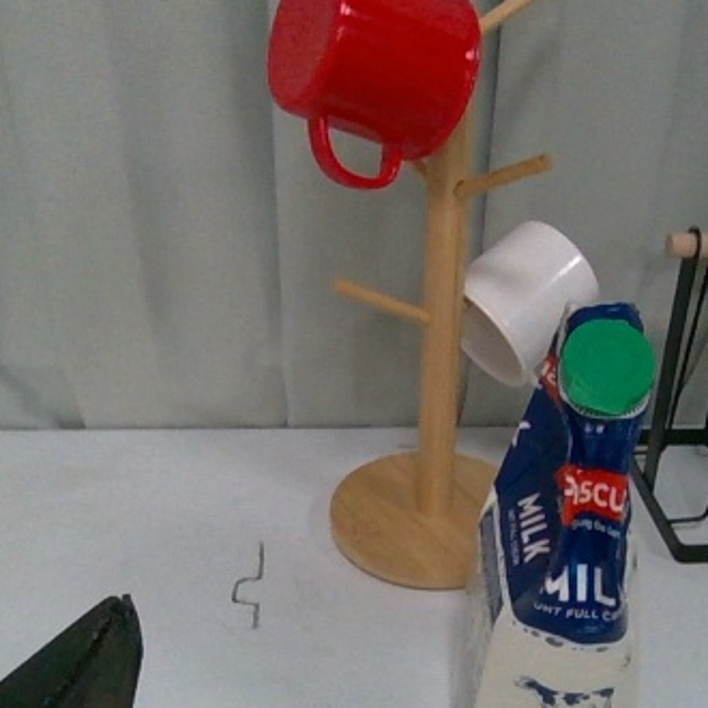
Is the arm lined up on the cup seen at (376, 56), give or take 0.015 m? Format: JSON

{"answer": false}

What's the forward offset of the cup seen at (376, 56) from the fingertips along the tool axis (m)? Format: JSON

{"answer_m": 0.284}

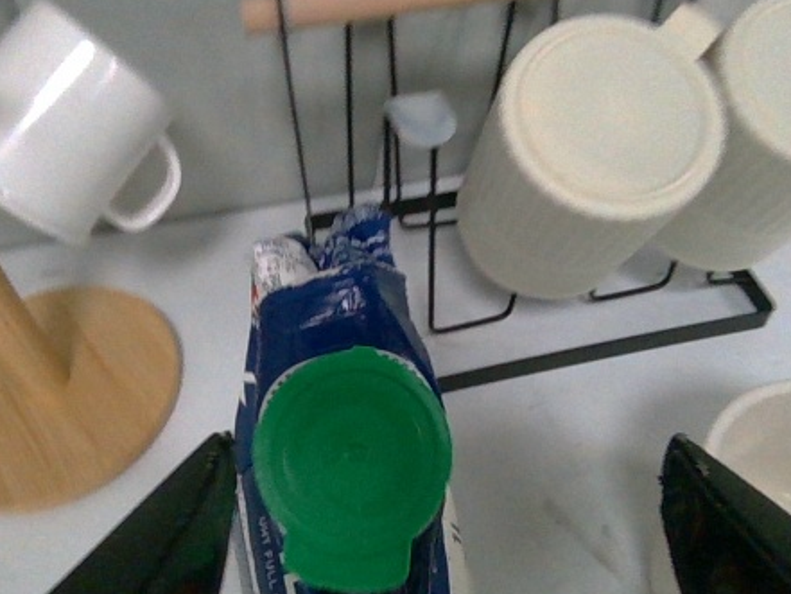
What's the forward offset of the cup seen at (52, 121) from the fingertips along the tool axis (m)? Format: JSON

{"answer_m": 0.165}

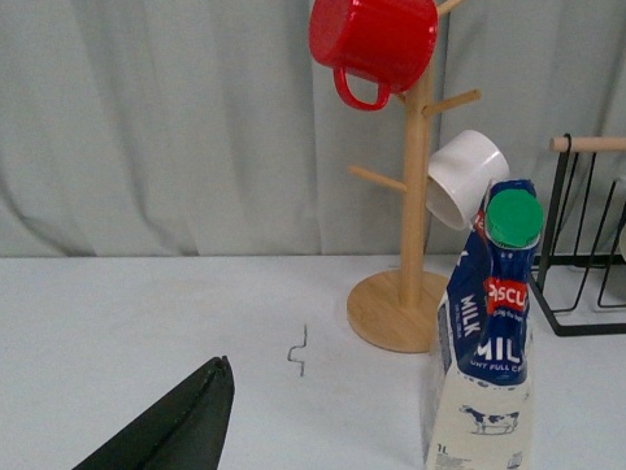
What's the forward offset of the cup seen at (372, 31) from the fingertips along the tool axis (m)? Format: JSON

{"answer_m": 0.284}

